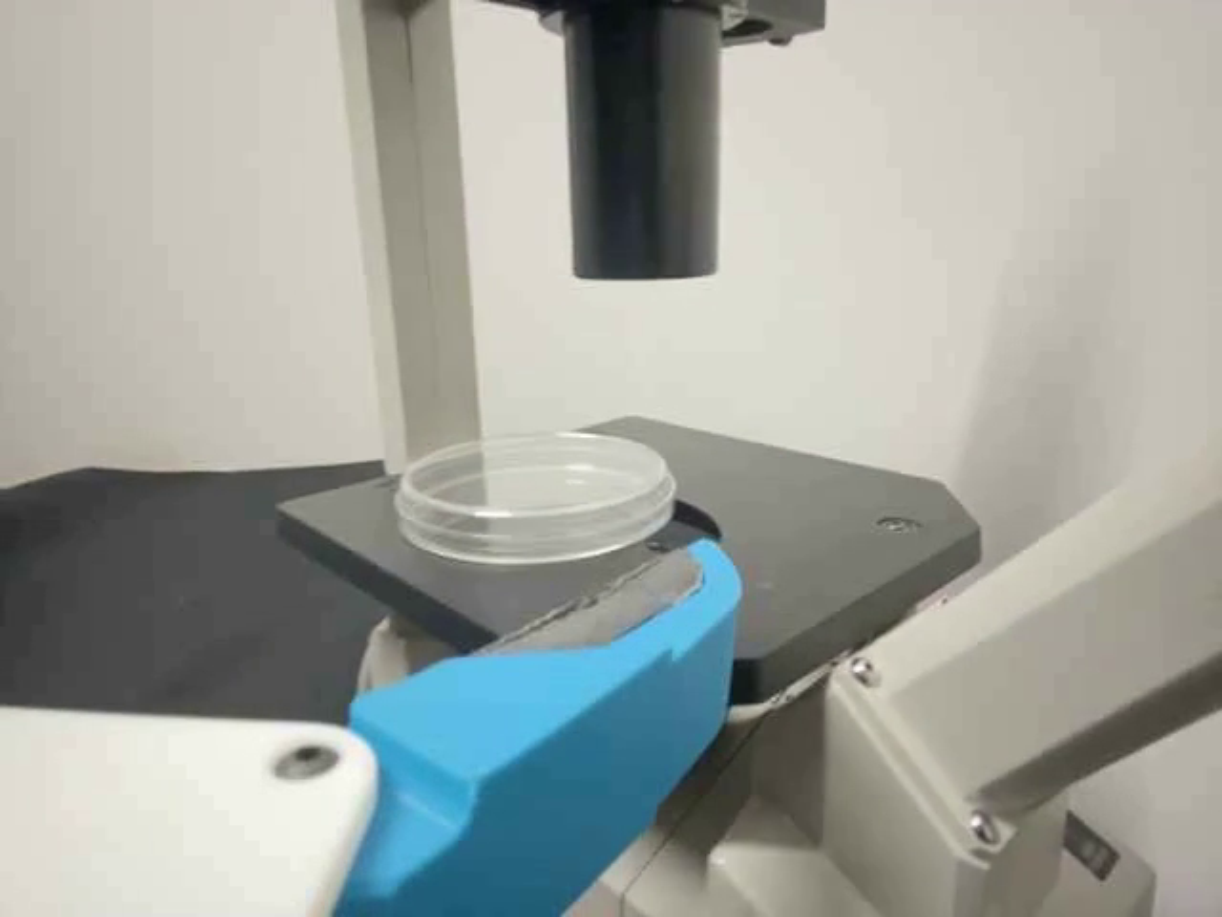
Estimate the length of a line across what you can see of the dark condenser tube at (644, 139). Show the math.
Physical size ≈ 4.3 cm
Endpoints: (569, 139), (716, 139)
Size in the image = 716 - 569 = 147 px
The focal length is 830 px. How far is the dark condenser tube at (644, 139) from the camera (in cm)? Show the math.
Depth = focal length · physical size / size in the image = 830 · 4.3 / 147 = 24.3 cm
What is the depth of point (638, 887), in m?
0.243
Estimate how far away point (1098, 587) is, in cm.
16.6
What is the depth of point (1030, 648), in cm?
17.4
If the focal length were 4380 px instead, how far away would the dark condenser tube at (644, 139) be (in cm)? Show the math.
Depth = focal length · physical size / size in the image = 4380 · 4.3 / 147 = 128.1 cm
